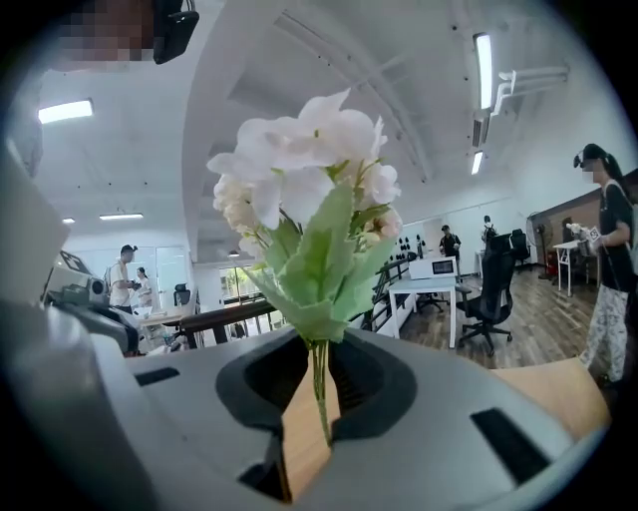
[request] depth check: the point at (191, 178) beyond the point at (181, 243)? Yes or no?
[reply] No.
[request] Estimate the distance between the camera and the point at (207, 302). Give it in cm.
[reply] 582 centimetres.
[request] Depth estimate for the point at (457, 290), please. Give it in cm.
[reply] 121 centimetres.
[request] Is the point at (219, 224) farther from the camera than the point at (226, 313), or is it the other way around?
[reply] The point at (219, 224).
